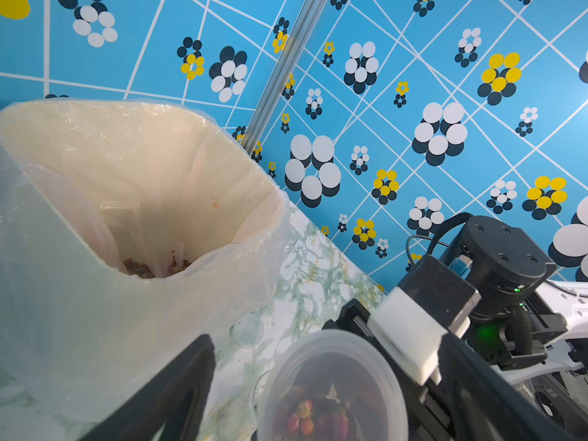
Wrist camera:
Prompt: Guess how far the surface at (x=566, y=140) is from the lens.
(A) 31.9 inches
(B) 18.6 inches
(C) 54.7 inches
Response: B

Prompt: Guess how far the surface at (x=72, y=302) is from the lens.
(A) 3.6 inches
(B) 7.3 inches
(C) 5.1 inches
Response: B

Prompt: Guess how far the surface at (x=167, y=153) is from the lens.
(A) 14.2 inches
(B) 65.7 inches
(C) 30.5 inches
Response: A

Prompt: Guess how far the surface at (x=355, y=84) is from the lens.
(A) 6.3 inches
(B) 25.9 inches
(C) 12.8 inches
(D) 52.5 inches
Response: B

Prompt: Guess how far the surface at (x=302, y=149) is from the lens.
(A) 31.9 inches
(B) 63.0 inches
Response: A

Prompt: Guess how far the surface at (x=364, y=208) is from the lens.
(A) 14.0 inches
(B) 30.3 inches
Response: B

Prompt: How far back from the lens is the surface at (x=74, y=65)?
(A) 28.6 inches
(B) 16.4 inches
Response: B

